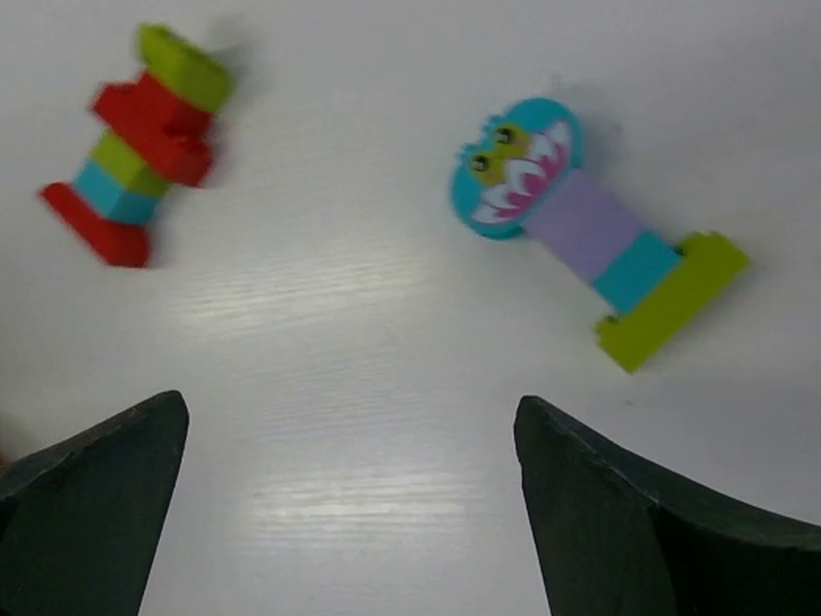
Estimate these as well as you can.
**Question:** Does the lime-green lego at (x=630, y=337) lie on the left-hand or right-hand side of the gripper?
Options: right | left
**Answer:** right

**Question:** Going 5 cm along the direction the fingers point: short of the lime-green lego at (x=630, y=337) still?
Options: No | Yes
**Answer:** Yes

